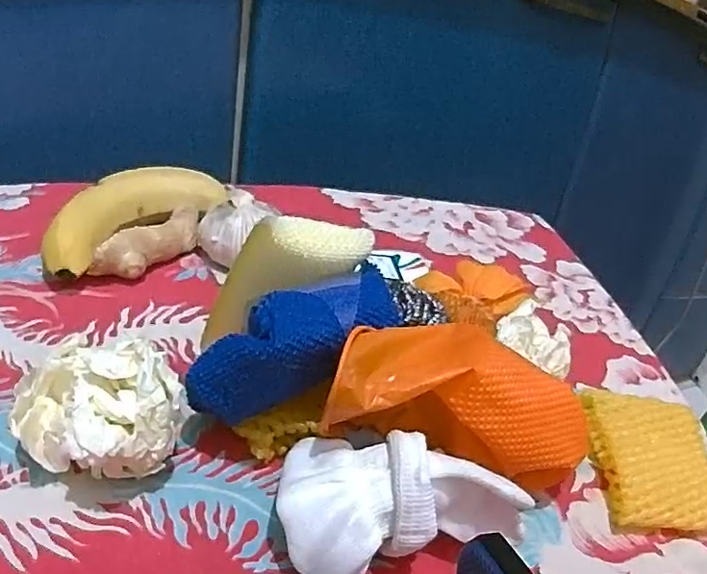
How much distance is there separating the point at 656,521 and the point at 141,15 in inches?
20.91

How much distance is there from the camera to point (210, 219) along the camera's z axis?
34.7 centimetres

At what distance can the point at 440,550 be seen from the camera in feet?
0.713

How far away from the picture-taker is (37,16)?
1.409 feet

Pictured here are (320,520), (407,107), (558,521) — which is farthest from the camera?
(407,107)

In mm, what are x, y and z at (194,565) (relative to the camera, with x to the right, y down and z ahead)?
(-54, 99, 189)

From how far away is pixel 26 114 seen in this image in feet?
1.544

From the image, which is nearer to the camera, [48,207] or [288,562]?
[288,562]

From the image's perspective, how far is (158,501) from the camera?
208 mm

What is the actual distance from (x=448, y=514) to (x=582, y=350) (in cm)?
20.4

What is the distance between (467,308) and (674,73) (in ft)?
2.388

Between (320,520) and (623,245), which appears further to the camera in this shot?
(623,245)

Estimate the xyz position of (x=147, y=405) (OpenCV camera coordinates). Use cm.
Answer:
(-7.1, 4.1, 19.5)

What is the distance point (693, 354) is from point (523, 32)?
1.003m

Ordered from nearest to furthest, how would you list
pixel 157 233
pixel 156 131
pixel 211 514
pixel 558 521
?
pixel 211 514, pixel 558 521, pixel 157 233, pixel 156 131

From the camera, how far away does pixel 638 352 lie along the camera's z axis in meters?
0.376

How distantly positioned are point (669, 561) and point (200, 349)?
25.7 cm

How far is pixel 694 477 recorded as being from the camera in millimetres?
260

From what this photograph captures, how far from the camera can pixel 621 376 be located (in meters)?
0.349

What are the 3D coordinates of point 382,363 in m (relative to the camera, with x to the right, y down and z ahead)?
(0.011, 0.027, 0.212)

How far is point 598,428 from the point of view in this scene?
0.279 m

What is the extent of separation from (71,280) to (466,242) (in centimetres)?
28.3

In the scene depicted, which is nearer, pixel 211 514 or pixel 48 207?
pixel 211 514
